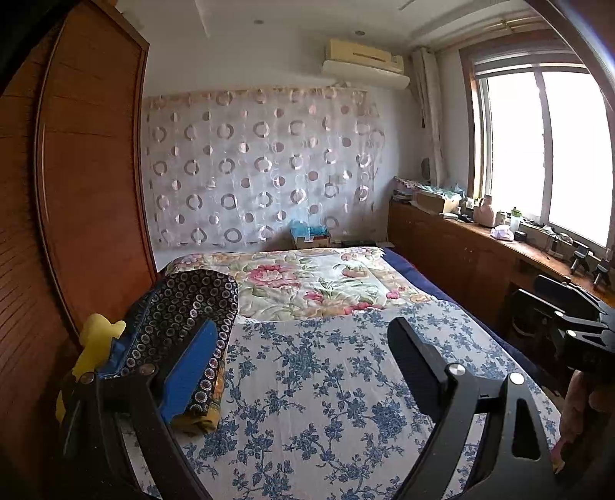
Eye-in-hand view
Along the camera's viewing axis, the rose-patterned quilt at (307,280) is 4.0 ft out.
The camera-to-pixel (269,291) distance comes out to 3.6 ft.
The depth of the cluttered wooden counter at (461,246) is 4.7 ft.
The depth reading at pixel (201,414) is 0.7 ft.
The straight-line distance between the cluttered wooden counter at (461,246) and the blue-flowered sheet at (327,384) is 5.2 ft.
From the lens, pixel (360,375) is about 1.1 ft away.
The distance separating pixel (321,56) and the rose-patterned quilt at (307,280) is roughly 6.7 ft.
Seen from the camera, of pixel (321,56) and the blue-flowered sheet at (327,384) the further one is pixel (321,56).
